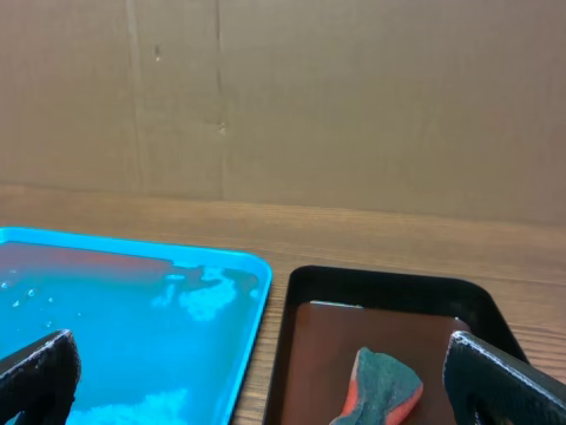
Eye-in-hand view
[request] Please determine how far apart the dark tray located at (381, 325) and the surface at (74, 40) are. Report lengths in cm. Roughly is fine. Say it as you would aloud.
[reply] Sixty-one centimetres
[request] If I'm looking through this camera, how far away is the dark tray located at (381, 325) (cm)? Roughly is fine. Say it as you would aloud.
[reply] Thirty-eight centimetres
[request] What is the distance between the surface at (320, 190) and the surface at (262, 66), measured point to point (cm)? Roughly is fine. Say it as you would aloud.
[reply] Twenty-one centimetres
[request] i need the depth for the surface at (400, 38)
Report lengths in cm. Roughly is fine. Say it as you would aloud.
[reply] Fifty-three centimetres
[request] Distance from camera: which is greater, the surface at (30, 270) or the surface at (262, 66)?
[reply] The surface at (262, 66)
[request] What is the depth value of the surface at (74, 40) (cm)? Roughly is fine. Say it as you would aloud.
[reply] Fifty-nine centimetres
[request] Would you say the surface at (320, 190) sits under 30 centimetres away from the camera? Answer yes or no.
[reply] No
